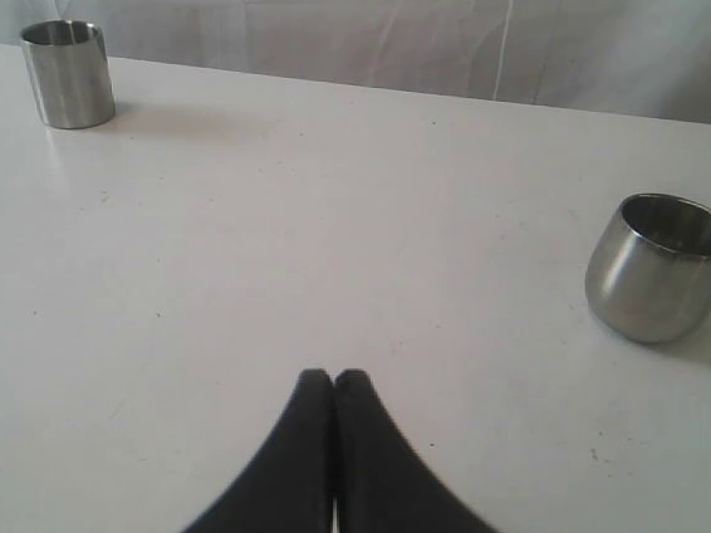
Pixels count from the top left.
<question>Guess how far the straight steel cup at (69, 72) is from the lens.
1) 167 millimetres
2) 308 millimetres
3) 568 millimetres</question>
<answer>3)</answer>
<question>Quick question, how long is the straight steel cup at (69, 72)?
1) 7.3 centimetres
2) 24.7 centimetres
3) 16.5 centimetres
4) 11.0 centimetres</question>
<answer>4)</answer>
